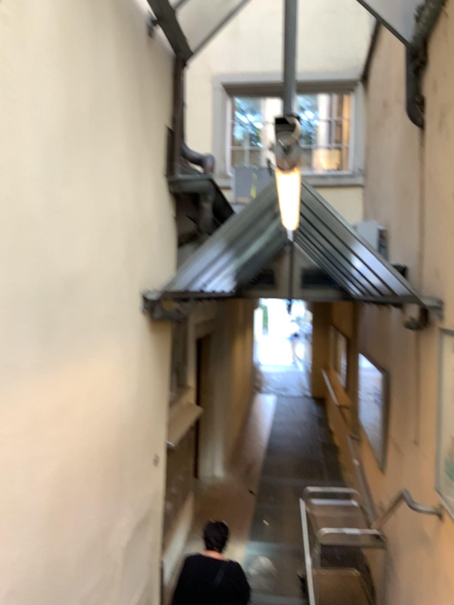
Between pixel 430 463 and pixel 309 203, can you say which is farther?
pixel 309 203

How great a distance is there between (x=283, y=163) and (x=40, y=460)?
1537mm

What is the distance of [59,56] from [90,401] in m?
1.55

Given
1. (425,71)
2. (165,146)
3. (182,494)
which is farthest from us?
(182,494)

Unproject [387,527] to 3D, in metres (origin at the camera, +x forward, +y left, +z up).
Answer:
(4.01, -1.26, -1.79)

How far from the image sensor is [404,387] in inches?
142

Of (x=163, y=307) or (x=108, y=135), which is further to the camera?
(x=163, y=307)

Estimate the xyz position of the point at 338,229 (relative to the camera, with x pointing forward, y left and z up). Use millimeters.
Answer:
(3357, -727, 472)

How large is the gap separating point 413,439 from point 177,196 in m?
2.35

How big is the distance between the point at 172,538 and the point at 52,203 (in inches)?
132

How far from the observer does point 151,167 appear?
132 inches

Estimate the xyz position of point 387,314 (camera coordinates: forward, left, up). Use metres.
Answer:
(4.20, -1.32, -0.11)

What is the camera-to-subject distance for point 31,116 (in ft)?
6.15

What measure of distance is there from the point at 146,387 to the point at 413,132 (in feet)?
8.42

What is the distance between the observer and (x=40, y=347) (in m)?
2.01

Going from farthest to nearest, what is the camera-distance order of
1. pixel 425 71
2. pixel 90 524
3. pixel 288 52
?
1. pixel 425 71
2. pixel 90 524
3. pixel 288 52

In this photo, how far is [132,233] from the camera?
3.00m

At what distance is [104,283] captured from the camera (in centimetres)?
262

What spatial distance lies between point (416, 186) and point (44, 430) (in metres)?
2.82

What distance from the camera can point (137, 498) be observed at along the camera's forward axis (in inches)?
131

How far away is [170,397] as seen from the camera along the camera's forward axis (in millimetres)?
4602

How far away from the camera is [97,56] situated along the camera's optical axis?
2.43m
